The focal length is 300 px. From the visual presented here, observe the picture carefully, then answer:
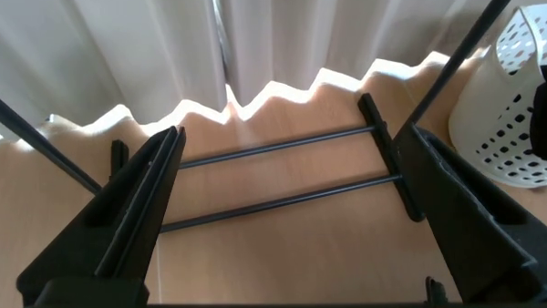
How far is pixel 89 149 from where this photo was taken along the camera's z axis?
87.6 cm

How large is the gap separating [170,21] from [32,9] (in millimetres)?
254

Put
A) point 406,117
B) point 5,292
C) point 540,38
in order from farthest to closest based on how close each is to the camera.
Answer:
point 406,117
point 5,292
point 540,38

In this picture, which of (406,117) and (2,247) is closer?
(2,247)

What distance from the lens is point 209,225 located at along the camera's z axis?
2.544 feet

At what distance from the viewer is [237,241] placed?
757 mm

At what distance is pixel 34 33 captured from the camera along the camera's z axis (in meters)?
0.60

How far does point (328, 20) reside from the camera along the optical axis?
77.5 centimetres

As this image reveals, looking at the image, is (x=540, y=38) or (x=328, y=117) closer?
(x=540, y=38)

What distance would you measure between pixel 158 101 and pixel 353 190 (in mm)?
601

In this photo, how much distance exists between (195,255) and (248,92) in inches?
18.55

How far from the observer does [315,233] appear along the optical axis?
767 millimetres

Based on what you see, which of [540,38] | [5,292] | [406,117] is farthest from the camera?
[406,117]

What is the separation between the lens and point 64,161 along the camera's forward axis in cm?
55.4

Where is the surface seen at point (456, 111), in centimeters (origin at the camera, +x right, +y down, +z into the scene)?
(53.0, -12.4, 86.8)

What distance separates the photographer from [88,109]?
2.752 feet

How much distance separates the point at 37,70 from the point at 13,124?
0.32 metres

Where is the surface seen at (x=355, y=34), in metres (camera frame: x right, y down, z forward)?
(0.226, -0.334, 0.827)

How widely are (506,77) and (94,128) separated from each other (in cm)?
108.4

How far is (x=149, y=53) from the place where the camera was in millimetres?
717

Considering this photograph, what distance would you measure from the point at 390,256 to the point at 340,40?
1.977ft

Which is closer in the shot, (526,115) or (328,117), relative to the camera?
(526,115)

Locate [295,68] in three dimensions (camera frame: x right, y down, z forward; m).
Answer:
(0.064, -0.249, 0.870)
